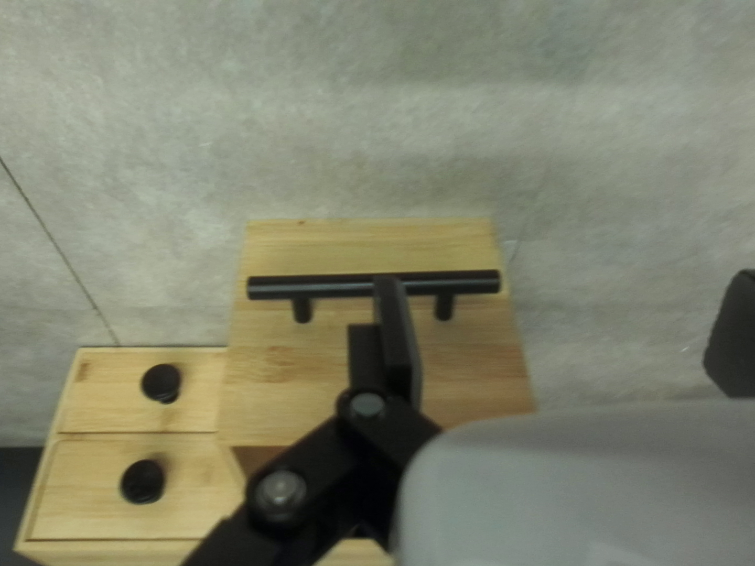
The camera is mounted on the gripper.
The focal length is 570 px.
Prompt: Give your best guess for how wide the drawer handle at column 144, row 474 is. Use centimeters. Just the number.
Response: 3.2

